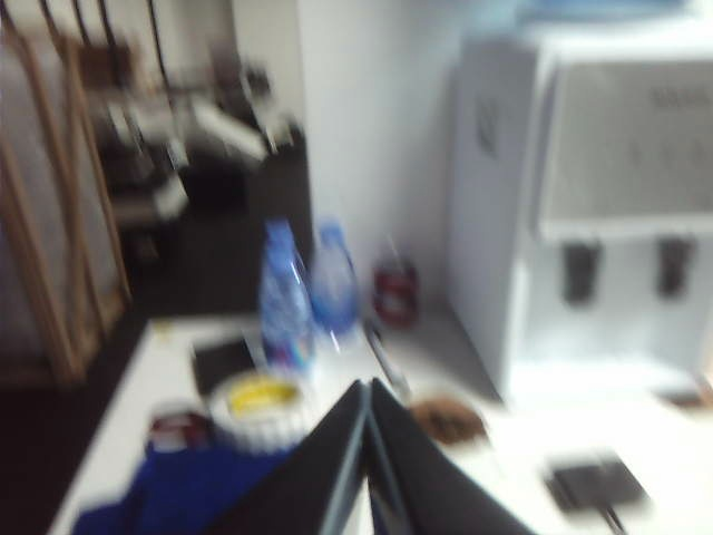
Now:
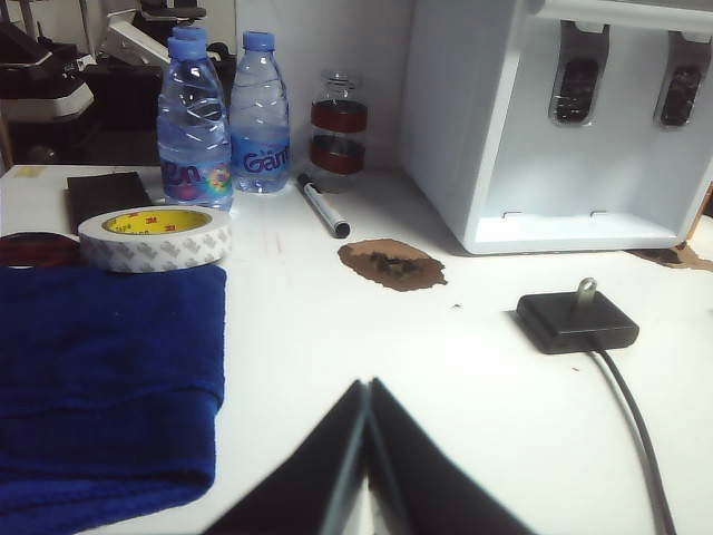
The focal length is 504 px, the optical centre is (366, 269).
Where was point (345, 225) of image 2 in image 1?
[405, 382]
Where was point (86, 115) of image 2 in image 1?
[182, 216]
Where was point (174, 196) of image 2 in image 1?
[272, 364]
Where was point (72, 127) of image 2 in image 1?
[171, 226]
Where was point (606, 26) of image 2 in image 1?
[598, 239]
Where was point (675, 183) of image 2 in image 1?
[687, 335]
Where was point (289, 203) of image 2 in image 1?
[358, 355]
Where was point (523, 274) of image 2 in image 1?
[555, 426]
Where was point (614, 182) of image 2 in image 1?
[633, 333]
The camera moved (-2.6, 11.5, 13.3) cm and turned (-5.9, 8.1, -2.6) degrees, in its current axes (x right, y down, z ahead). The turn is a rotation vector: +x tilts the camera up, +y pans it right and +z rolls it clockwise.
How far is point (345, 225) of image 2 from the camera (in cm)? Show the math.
Match in image 1: (405, 382)
Lens distortion: small
With the camera's turn undone = (405, 382) rotated by (5.9, -8.1, 2.6) degrees = (330, 328)
Parallax in y = 328 - 225 = 103 px
Pixels from centre = 328 - 269 = 59 px
Depth = (focal length * move down - pixels from centre * move ahead) / parallax = (504 * 11.5 - 59 * 13.3) / 103 = (5796 - 784.7) / 103 = 5011.3 / 103 = 48.7 cm
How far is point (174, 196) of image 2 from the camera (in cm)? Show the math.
Match in image 1: (272, 364)
Lens distortion: small
With the camera's turn undone = (272, 364) rotated by (5.9, -8.1, 2.6) degrees = (194, 308)
Parallax in y = 308 - 196 = 112 px
Pixels from centre = 308 - 269 = 39 px
Depth = (focal length * move down - pixels from centre * move ahead) / parallax = (504 * 11.5 - 39 * 13.3) / 112 = (5796 - 518.7) / 112 = 5277.3 / 112 = 47.1 cm
